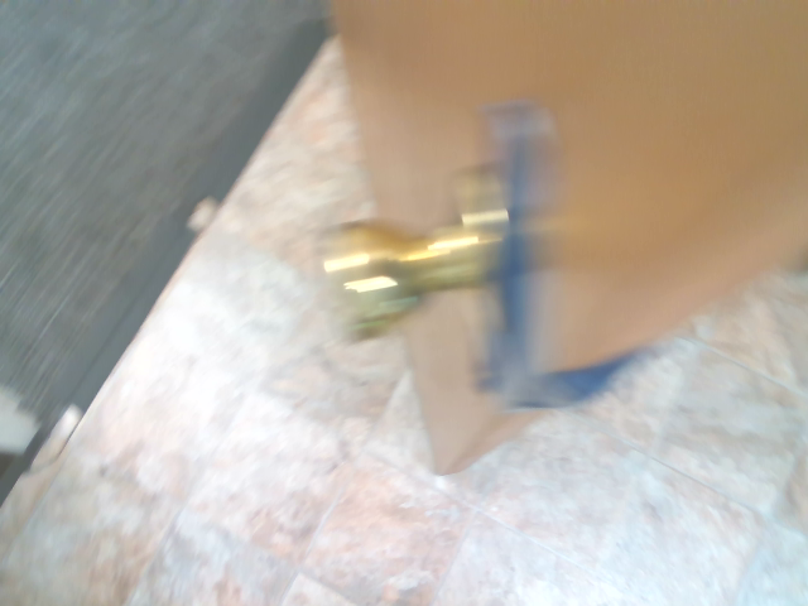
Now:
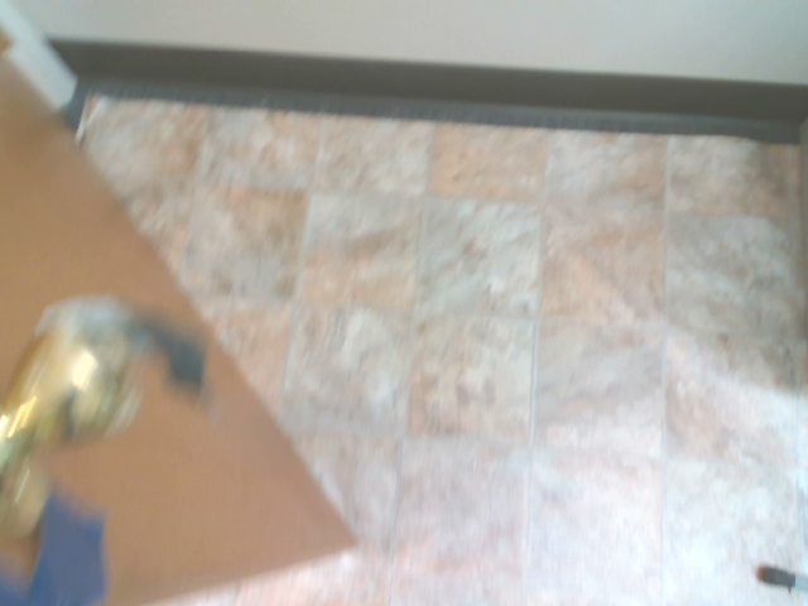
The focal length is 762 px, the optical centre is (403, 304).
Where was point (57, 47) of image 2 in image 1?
out of view
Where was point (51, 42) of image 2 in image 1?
out of view
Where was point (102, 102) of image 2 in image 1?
out of view
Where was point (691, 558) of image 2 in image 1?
out of view
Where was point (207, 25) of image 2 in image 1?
out of view
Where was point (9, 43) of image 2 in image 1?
out of view
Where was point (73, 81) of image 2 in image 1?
out of view
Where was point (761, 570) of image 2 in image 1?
out of view
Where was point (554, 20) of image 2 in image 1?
out of view
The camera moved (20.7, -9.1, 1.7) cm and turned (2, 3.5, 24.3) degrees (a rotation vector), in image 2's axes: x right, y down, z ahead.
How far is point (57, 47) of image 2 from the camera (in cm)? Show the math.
In image 1: out of view, so can't triangulate
Depth by eye ≈ 134.0 cm
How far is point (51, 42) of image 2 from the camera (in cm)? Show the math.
In image 1: out of view, so can't triangulate
Depth by eye ≈ 132.7 cm
